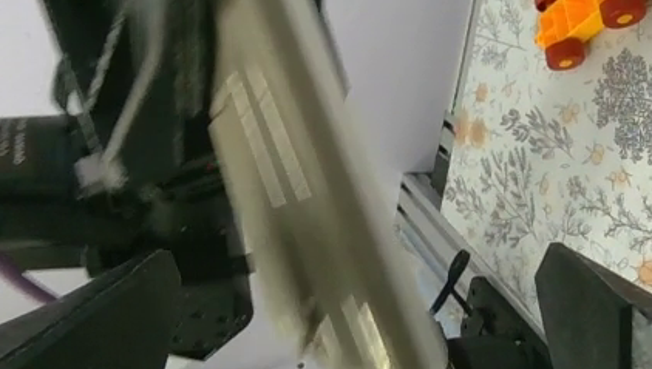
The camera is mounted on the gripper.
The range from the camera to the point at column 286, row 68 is 139 millimeters.
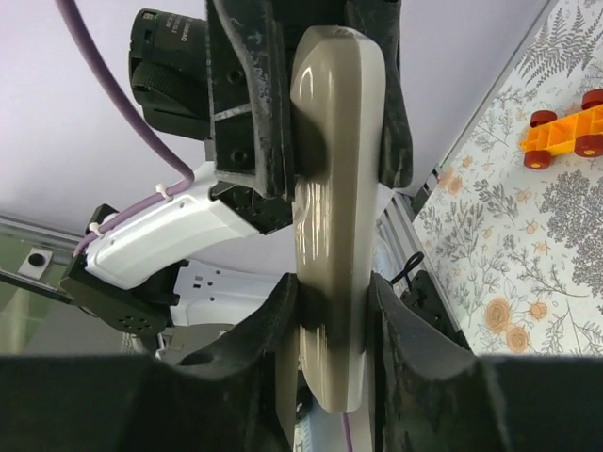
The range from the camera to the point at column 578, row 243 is 372 millimeters.
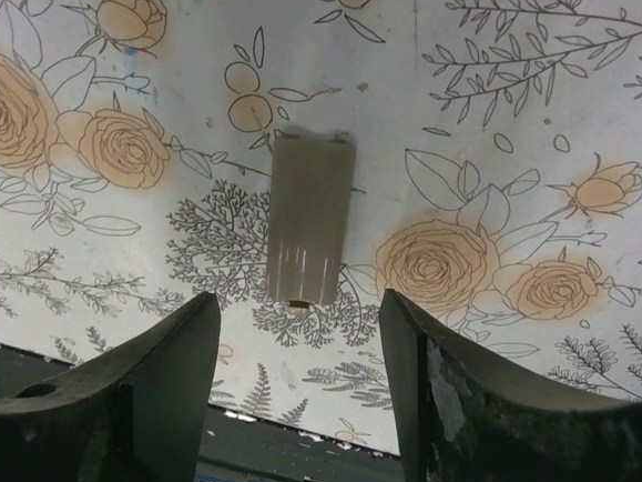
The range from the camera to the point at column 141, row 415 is 78 millimeters.
